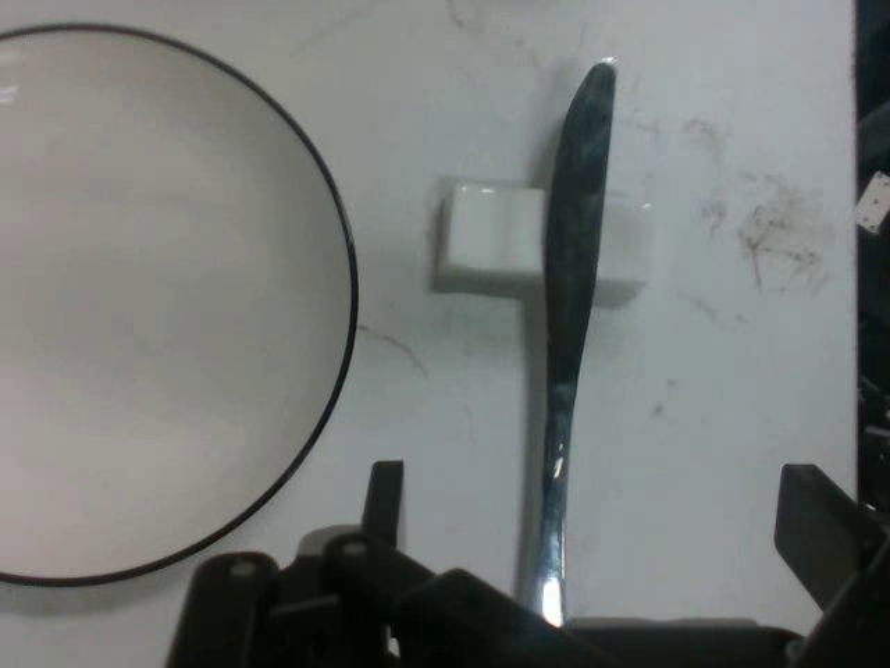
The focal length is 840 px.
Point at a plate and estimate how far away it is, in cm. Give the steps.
Position in the image: (181, 281)
Endpoints: (178, 43), (178, 558)
Size in pixels = 558 - 43 = 515 px
Physical size ≈ 16.4 cm
Depth = focal length * physical size / size in pixels = 840 * 16.4 / 515 = 26.7 cm
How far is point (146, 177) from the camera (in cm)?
29.2
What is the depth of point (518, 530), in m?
0.289
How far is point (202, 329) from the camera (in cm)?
28.8
